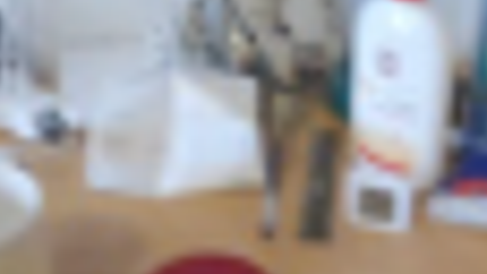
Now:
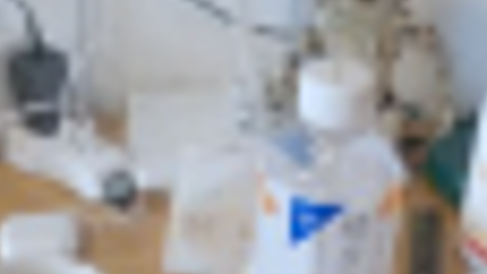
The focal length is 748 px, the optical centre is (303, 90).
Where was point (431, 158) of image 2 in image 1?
[329, 85]
